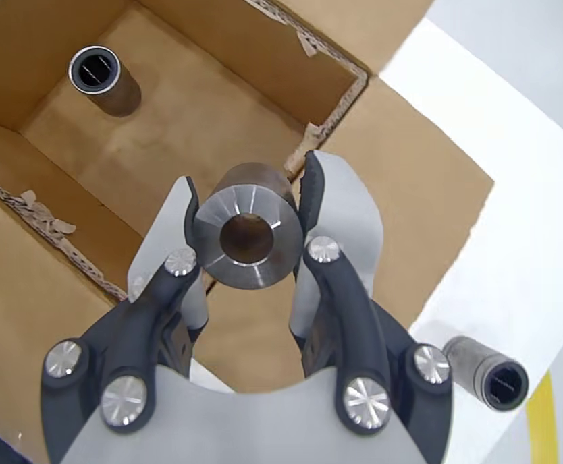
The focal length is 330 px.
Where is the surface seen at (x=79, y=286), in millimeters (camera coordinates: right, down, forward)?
(-132, 36, 204)

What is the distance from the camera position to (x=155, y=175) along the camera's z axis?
1.159ft

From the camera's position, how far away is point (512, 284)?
399mm

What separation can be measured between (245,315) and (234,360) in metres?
0.029

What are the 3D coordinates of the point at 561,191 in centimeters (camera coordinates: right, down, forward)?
(35.1, -4.8, 40.1)

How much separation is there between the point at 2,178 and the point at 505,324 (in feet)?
1.721

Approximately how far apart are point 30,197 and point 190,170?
0.168m

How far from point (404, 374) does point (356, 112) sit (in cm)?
18.5

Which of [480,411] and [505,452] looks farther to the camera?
[505,452]

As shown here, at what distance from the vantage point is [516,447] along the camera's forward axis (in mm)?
1050

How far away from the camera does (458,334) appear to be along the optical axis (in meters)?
0.396

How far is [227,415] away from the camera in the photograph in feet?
0.203

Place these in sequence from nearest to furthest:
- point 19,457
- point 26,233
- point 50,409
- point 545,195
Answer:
point 50,409 < point 26,233 < point 545,195 < point 19,457

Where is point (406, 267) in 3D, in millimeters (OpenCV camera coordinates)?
(84, 24, 231)

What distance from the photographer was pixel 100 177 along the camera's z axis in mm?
347

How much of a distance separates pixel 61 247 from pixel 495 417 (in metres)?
0.485

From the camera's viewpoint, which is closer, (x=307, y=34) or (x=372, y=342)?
(x=372, y=342)

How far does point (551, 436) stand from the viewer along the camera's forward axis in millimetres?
1062

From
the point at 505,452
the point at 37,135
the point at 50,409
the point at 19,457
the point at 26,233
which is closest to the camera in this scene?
the point at 50,409

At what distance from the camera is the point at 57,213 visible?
23.3 cm

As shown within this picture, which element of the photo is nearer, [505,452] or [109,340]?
[109,340]

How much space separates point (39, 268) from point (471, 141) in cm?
45.7

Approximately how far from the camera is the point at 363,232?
92 millimetres
